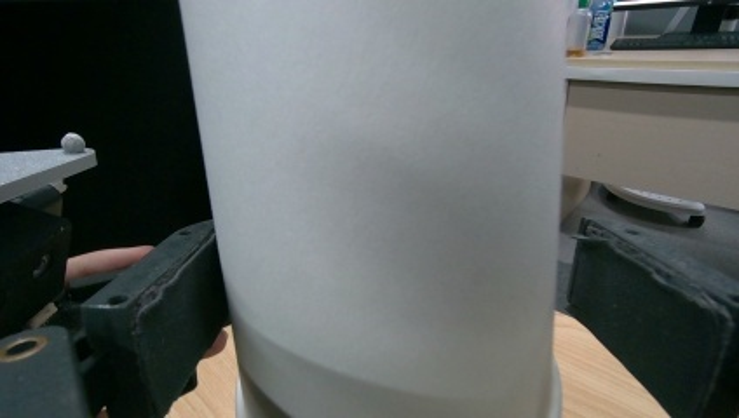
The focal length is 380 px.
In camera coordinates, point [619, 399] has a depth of 35.1 centimetres.
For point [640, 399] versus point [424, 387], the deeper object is point [640, 399].
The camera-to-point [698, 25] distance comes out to 135.6 centimetres.
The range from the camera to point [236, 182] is 6.2 centimetres.
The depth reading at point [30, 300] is 11.9 centimetres.
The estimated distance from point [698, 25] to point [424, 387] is 188.0 centimetres.
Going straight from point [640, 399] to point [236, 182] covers 43.8 centimetres.
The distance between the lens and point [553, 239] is 6.6 centimetres.
